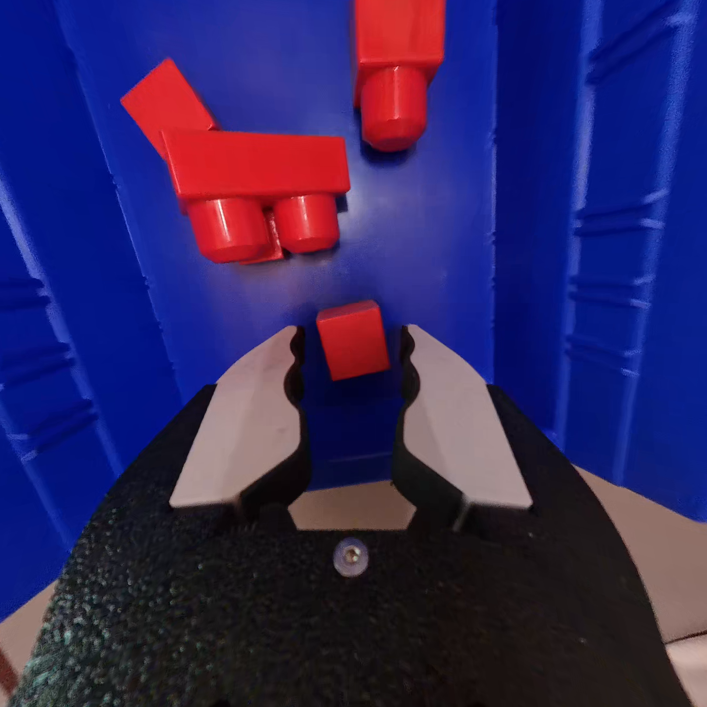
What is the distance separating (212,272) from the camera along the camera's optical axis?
0.504 feet

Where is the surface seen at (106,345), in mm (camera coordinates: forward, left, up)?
(127, 106, 3)

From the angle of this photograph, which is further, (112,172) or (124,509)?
(112,172)

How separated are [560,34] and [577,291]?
0.289 feet

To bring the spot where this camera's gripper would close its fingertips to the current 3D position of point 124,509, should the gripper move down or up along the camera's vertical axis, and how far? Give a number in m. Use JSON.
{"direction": "down", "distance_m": 0.042}

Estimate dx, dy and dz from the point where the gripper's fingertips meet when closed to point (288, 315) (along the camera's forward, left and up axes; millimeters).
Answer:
(20, 35, 10)

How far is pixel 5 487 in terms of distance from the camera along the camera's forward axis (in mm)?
90

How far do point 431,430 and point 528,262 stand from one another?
4.08 inches

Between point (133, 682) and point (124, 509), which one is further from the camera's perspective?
point (124, 509)

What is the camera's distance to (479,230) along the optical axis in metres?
0.15

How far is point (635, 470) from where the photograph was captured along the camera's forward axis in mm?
104

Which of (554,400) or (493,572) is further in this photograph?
(554,400)

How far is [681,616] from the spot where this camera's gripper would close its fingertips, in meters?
0.38

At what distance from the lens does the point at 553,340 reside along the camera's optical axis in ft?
0.42

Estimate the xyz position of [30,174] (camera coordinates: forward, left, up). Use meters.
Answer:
(0.104, 0.113, 0.063)

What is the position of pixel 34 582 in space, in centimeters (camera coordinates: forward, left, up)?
(9.5, 10.2, -7.3)

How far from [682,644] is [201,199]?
0.48 m

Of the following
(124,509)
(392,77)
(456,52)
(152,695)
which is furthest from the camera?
(456,52)

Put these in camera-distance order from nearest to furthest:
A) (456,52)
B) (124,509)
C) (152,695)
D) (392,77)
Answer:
(152,695) → (124,509) → (392,77) → (456,52)

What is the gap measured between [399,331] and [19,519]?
0.538ft

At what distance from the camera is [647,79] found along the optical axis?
3.22 inches

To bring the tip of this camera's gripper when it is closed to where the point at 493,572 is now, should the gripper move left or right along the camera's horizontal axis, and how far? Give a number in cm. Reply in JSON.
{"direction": "right", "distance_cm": 2.2}

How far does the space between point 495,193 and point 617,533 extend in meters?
0.15

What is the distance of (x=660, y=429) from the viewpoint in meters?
0.09

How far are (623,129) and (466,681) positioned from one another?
0.14 m

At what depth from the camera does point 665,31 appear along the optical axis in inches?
2.99

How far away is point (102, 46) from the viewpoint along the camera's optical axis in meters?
0.12
